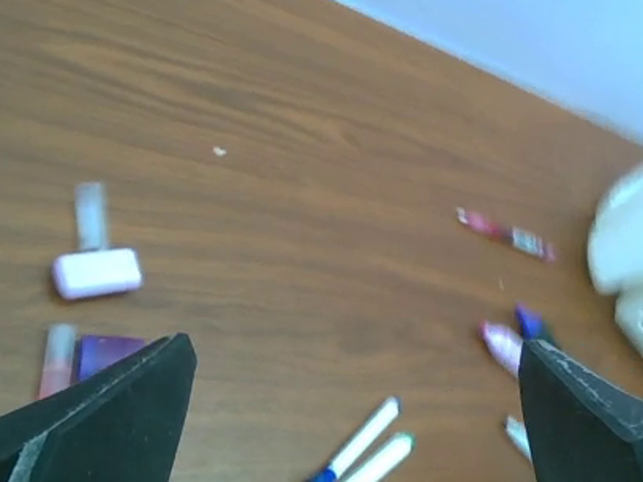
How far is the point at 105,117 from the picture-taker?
401 millimetres

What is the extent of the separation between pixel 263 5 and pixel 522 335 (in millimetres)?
356

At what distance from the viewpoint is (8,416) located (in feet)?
0.32

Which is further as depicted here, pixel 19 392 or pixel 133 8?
pixel 133 8

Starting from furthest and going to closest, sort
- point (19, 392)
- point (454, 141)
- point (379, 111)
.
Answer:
point (454, 141) > point (379, 111) > point (19, 392)

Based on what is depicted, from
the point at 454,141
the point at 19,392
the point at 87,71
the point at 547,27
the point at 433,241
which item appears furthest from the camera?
the point at 547,27

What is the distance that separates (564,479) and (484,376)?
38.0 cm

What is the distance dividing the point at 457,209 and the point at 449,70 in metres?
0.18

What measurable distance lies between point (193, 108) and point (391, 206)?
170 millimetres

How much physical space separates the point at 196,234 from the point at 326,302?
0.321ft

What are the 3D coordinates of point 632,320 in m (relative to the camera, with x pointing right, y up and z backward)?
(0.306, -0.078, -0.575)

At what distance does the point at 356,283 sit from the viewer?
44.7cm

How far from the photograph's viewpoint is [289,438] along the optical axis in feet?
1.21

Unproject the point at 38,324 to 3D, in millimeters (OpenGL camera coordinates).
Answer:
(-143, -43, -328)

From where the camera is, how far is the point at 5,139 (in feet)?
1.19

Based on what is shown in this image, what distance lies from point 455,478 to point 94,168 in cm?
31.0

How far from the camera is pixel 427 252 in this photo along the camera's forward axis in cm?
50.0

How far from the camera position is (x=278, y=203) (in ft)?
1.45

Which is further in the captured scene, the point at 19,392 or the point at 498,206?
the point at 498,206

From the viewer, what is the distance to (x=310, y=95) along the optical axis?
508 millimetres

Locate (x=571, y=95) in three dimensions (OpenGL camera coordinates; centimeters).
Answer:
(31.0, 18.1, -73.9)

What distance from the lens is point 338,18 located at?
574 mm
